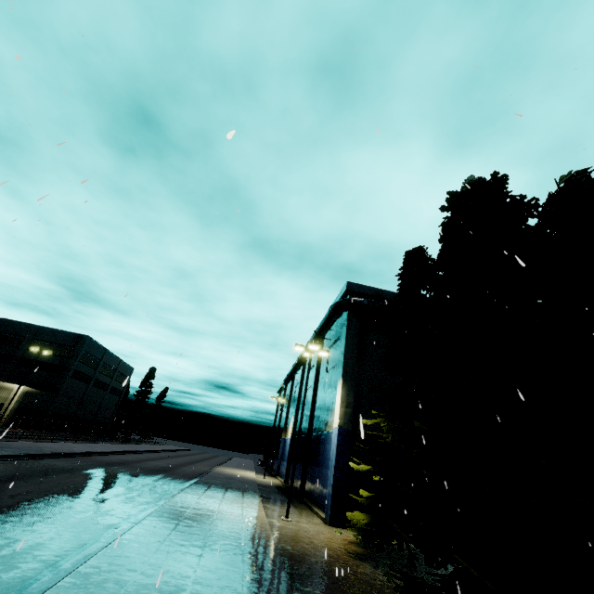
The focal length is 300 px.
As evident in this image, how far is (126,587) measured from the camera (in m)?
6.22

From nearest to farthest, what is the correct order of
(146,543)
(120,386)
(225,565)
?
(225,565) < (146,543) < (120,386)

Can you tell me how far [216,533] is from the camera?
11.1 metres

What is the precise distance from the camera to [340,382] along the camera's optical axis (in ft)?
68.5

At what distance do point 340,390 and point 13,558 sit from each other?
1655 cm

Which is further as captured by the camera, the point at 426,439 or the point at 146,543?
the point at 146,543

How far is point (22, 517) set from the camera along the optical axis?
9.87 metres

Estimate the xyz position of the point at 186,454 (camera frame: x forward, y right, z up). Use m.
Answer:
(58.53, -21.86, -31.00)

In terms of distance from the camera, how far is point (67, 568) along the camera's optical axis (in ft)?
21.3

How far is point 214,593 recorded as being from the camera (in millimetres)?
6664

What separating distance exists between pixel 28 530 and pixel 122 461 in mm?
23816

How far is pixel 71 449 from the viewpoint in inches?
1128

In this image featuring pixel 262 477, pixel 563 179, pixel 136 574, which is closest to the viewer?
pixel 136 574

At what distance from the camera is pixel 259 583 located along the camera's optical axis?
759 cm

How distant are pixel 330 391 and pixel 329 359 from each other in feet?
13.0

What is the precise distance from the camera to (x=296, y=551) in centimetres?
1119

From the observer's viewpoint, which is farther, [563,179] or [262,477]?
[262,477]

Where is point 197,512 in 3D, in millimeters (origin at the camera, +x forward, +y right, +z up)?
(13562, -4556, -9854)

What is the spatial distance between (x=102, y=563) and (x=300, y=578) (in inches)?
212

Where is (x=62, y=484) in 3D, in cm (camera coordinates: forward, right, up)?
(1551, -1224, -977)

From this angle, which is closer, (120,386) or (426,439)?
(426,439)

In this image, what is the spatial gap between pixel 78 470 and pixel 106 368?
46.5m

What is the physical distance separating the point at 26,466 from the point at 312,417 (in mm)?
20993
